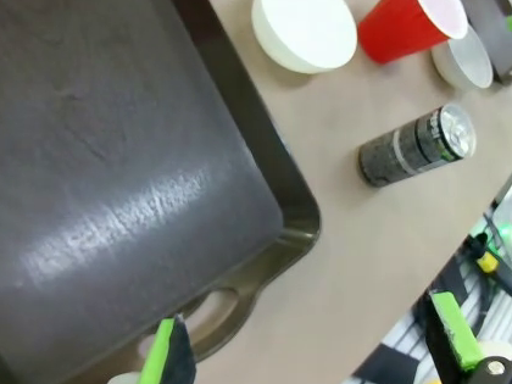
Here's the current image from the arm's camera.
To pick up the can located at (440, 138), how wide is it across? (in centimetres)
I'd estimate 4.8 cm.

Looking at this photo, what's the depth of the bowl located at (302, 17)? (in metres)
Somewhere near 0.399 m.

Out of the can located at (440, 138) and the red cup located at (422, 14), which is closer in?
Looks like the can.

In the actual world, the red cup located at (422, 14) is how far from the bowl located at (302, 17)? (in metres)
About 0.131 m, straight-line.

